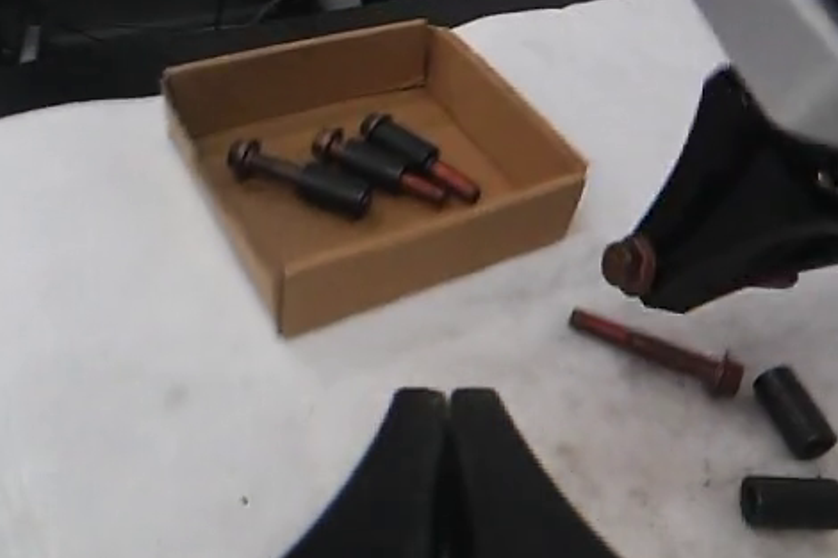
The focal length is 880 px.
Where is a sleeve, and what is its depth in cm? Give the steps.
Pixel: (794, 410)
Opposite edges: (775, 425), (814, 400)
Size in the image = √((814 − 775)² + (425 − 400)²) = 46 px
Real size ≈ 1.8 cm
Depth = focal length × real size ÷ size in the image = 880 × 1.8 ÷ 46 = 34.4 cm
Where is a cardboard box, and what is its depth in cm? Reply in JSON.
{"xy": [430, 246], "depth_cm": 37.5}
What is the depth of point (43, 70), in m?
0.490
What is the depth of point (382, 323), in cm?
37.8
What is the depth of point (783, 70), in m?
0.180
